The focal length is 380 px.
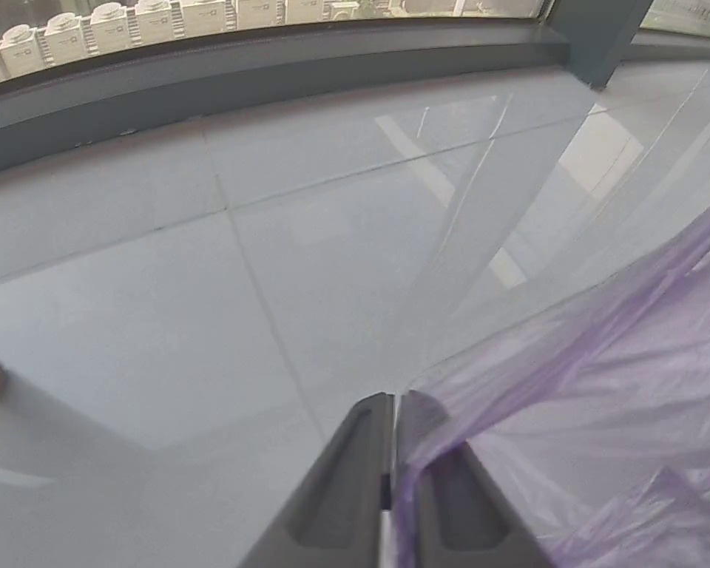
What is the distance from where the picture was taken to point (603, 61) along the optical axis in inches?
20.00

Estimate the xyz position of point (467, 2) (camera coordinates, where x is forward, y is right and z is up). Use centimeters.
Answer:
(49.3, 17.9, 44.7)

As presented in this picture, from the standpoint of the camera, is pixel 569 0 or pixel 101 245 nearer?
pixel 101 245

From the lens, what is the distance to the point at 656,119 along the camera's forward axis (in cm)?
54.3

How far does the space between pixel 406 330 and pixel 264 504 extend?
0.158 m

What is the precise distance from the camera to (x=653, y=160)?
47.0 cm

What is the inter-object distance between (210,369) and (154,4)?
1.284 feet

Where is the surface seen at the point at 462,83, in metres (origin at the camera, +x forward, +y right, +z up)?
(0.491, 0.156, 0.287)

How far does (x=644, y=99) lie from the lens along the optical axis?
1.903 ft

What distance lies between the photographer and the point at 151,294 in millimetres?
288

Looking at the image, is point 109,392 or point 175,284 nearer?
point 109,392

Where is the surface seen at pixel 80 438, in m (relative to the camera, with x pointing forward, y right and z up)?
(0.230, -0.186, -0.113)

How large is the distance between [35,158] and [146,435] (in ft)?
1.025

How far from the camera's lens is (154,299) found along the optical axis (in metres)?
0.287

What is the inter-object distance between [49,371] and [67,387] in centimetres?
2.1

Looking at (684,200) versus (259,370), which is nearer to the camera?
(259,370)

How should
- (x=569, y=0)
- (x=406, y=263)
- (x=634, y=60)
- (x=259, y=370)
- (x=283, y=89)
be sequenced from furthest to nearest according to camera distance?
1. (x=634, y=60)
2. (x=569, y=0)
3. (x=283, y=89)
4. (x=406, y=263)
5. (x=259, y=370)

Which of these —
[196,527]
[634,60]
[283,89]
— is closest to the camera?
[196,527]

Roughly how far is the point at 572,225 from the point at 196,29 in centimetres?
49.4

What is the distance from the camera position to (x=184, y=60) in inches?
14.18

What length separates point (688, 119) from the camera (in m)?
0.575

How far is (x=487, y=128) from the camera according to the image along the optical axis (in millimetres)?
443

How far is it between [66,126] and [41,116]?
1.10 inches
